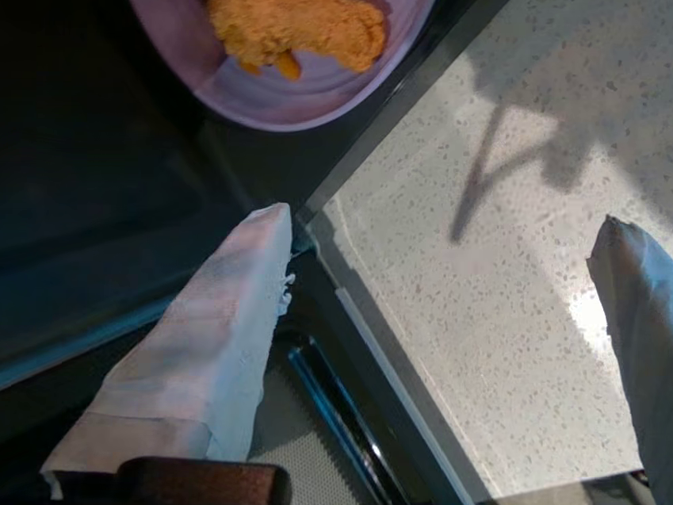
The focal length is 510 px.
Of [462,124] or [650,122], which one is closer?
[650,122]

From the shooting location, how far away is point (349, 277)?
353 millimetres

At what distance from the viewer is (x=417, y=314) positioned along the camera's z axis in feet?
1.062

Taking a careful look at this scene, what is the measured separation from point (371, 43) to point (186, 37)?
126mm

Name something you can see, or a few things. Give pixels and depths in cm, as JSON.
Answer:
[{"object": "plate", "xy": [265, 101], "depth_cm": 26.0}]

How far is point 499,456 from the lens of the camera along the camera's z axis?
12.67 inches

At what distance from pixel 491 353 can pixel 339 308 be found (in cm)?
10.9

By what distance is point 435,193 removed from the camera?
0.291 meters

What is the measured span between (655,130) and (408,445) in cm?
25.9

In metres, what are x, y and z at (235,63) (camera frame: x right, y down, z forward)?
(-0.053, -0.101, 0.282)

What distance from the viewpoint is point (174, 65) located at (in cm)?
28.3

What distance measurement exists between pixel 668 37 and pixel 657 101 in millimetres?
25

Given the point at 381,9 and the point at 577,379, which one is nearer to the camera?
the point at 381,9

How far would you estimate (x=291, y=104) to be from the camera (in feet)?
0.813

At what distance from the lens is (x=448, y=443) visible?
34.6 cm

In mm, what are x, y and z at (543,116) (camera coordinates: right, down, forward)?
(100, -65, 238)

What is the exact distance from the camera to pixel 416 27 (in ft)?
0.642
